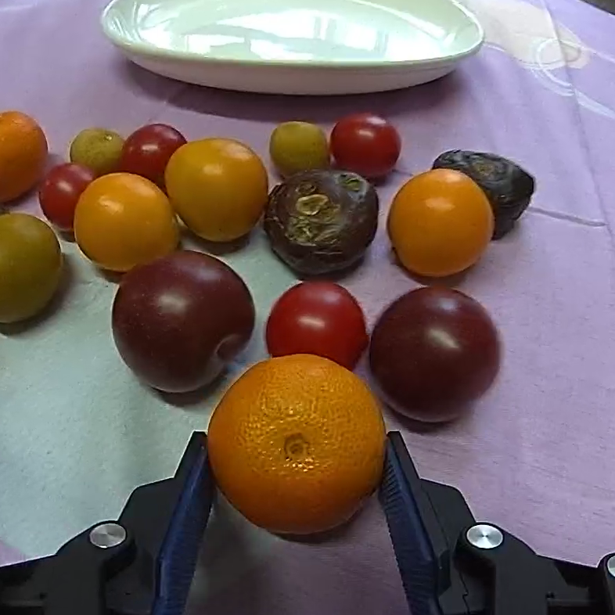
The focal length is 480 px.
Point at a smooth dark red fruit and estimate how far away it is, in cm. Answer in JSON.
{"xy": [433, 343], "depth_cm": 12.1}
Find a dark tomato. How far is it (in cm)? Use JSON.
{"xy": [315, 318], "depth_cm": 13.5}
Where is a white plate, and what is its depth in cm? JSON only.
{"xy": [241, 25], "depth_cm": 30.1}
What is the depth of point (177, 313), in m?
0.122
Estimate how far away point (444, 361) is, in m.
0.120
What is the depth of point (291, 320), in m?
0.136
